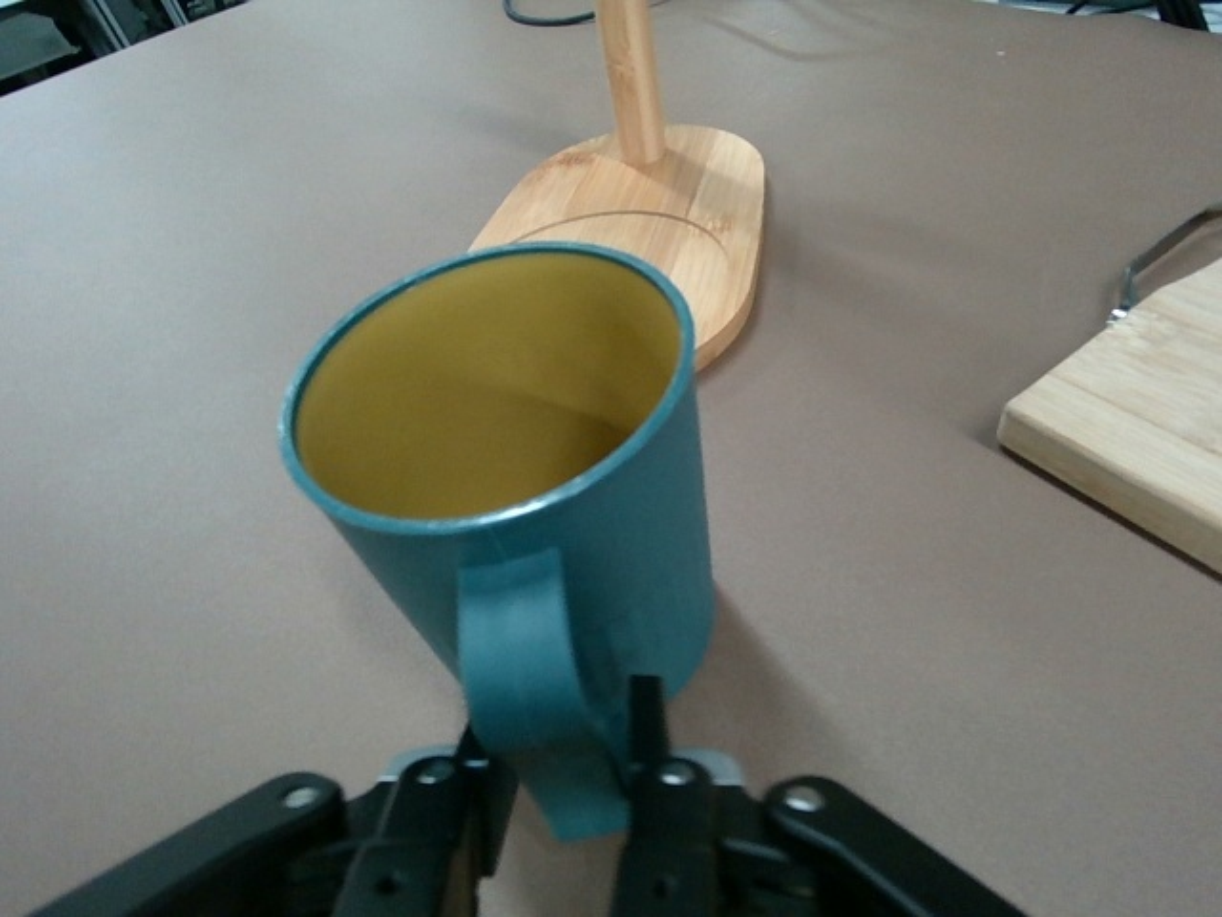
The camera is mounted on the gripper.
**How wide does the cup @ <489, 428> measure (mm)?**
About 67 mm

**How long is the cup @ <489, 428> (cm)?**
About 11.6 cm

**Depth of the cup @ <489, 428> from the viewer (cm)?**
About 19.1 cm

